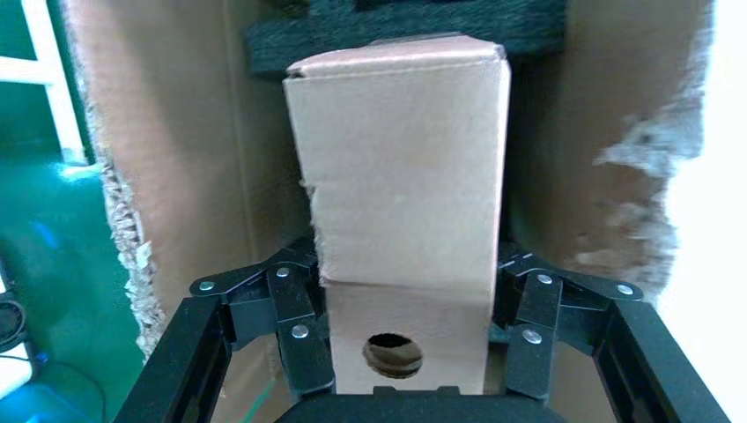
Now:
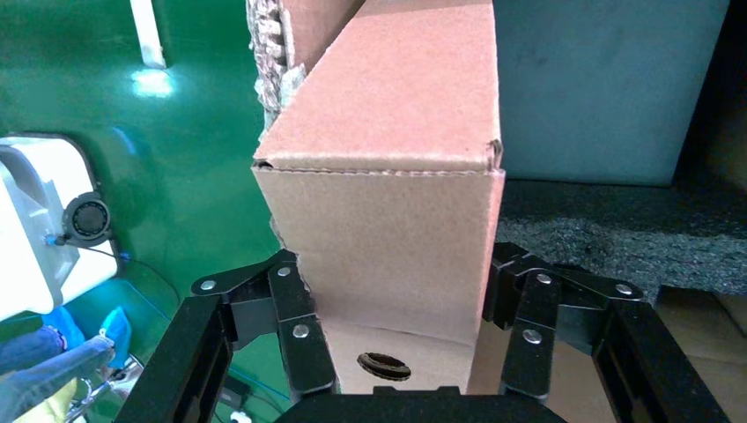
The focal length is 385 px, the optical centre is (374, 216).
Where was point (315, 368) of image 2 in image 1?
on the gripper
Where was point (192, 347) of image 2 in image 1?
on the gripper
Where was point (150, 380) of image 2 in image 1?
on the gripper
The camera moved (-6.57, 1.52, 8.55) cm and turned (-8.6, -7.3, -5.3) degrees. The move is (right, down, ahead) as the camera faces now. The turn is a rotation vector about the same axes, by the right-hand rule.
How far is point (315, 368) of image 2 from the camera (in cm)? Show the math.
Same point in image 1: it moves with the camera, so can't triangulate
Depth ≈ 8.6 cm
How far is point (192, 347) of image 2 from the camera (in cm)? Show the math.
Same point in image 1: it moves with the camera, so can't triangulate
Depth ≈ 9.2 cm
